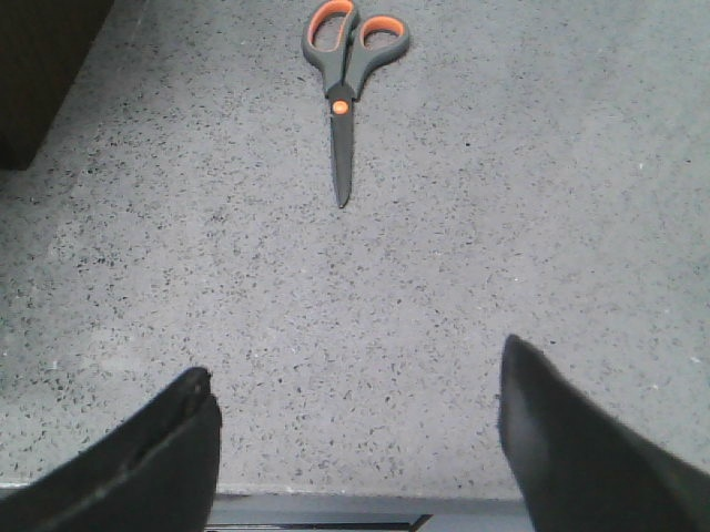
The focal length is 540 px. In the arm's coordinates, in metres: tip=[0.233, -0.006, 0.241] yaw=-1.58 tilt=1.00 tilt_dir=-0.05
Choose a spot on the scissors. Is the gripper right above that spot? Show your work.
Scissors: at (346, 74)
Going straight down, the gripper lands at: (348, 529)
Offset right in the picture ≈ -0.001 m
Offset up in the picture ≈ 0.284 m
Picture right, in the arm's axes = (cos(yaw), sin(yaw)) = (cos(-1.58), sin(-1.58)) = (-0.009, -1.000)
Picture up, in the arm's axes = (-sin(yaw), cos(yaw)) = (1.000, -0.009)
Move = offset right * picture right + offset up * picture up = -0.001 * (-0.009, -1.000) + 0.284 * (1.000, -0.009) = (0.284, -0.002) m
New position = tip + move = (0.233, -0.006) + (0.284, -0.002) = (0.517, -0.008) m
Distance to move = sqrt(0.284^2 + (-0.002)^2) = 0.284 m
Lined up (within 0.02 m)? 0.284 >= 0.02, so no
